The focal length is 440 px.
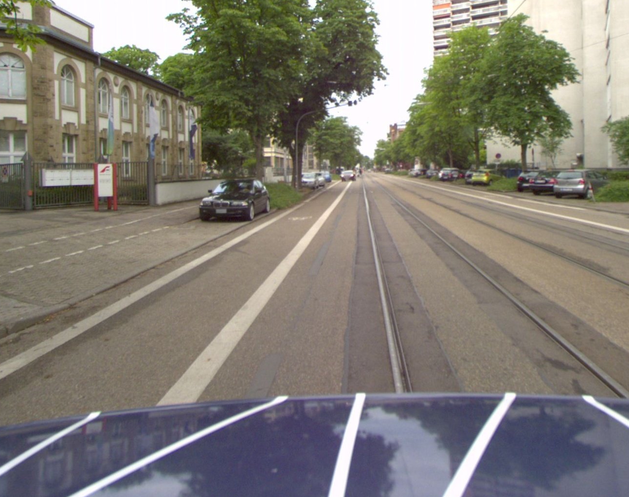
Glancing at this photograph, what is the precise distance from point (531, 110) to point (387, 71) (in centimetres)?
975

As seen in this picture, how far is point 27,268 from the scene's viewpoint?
8.81 metres

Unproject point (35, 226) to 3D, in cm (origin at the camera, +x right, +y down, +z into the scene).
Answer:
(-809, -77, 1415)

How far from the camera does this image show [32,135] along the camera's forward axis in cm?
2118

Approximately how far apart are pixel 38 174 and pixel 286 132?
16.5 metres

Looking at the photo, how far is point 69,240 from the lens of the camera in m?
11.8

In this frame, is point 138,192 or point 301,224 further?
point 138,192

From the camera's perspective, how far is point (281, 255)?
370 inches

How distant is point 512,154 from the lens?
193 ft

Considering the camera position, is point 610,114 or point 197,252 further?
point 610,114

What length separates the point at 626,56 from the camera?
1020 inches

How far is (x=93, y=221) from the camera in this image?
1530 cm

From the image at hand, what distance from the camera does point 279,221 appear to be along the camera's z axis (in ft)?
51.0

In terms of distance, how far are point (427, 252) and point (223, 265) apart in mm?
3895

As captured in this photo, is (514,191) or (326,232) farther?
(514,191)

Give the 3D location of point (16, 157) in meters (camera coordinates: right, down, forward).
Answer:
(-13.35, -4.28, 21.33)

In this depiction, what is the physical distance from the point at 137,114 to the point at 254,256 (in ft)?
79.2

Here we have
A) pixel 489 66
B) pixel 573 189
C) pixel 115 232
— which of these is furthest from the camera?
pixel 489 66

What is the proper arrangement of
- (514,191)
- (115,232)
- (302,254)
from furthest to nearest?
(514,191) → (115,232) → (302,254)

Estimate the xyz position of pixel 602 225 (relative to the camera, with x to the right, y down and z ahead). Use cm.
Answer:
(807, -60, 1159)

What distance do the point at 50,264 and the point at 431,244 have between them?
295 inches

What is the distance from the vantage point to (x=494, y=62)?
29.0m

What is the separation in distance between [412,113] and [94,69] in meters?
51.5
